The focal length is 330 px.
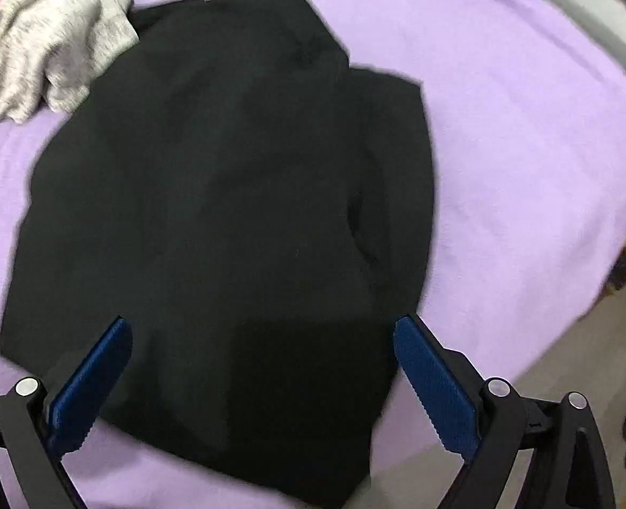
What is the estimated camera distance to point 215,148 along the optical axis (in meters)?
0.145

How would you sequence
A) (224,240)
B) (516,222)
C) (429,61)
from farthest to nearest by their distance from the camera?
(429,61) → (516,222) → (224,240)

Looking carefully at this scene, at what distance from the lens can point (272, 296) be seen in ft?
0.415

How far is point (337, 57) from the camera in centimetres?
18.4

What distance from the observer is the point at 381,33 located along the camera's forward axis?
33.0 centimetres

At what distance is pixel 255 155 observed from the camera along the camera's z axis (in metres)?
0.144

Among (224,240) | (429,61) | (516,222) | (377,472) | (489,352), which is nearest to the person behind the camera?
(224,240)

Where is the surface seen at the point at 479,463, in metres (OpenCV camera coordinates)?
(0.034, 0.041, 0.049)

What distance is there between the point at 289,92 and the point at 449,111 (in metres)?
0.185

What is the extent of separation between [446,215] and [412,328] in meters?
0.149

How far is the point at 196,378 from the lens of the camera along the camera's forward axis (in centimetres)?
12.2

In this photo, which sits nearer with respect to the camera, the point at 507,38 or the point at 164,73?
the point at 164,73

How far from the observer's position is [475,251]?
8.50 inches

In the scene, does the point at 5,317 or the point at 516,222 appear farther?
the point at 516,222

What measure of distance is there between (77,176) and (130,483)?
209 millimetres

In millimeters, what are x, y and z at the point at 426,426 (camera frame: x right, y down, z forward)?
(69, 100, 165)

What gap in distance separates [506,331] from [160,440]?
0.710ft

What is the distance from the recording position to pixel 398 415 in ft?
0.557

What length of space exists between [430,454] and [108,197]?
0.775ft

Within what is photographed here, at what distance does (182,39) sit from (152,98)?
0.222ft

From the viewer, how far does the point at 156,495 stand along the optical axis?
0.517ft

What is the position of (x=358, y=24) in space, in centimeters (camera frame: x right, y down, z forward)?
(6.9, -28.6, 34.2)

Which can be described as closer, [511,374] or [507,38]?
[511,374]
